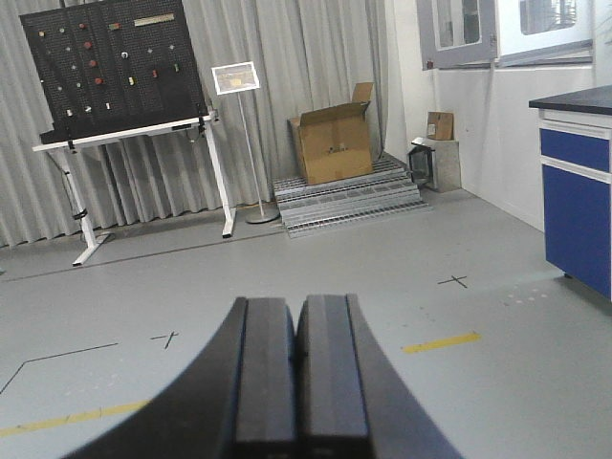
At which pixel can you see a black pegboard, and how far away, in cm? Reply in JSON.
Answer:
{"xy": [114, 58], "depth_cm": 299.5}

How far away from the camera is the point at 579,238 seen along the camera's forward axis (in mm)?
1754

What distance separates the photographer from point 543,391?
1.422 m

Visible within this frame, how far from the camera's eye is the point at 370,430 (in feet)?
0.244

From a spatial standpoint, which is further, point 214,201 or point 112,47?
point 214,201

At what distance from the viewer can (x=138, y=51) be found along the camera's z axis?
2.992m

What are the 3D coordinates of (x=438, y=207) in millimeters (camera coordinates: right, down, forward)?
(948, -3, 3156)

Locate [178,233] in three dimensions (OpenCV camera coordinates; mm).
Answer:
(-885, 191, 3565)

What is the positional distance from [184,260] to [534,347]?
6.713 feet

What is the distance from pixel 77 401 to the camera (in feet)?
5.755

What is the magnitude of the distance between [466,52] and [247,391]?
2.884 m

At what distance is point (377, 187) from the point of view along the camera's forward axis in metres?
3.349

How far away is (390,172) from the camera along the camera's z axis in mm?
3416

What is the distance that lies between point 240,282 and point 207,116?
1.203 meters

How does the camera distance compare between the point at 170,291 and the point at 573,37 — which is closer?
the point at 573,37

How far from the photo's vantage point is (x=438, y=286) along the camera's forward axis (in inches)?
84.12

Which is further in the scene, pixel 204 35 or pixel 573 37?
pixel 204 35

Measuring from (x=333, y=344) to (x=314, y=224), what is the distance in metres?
3.091
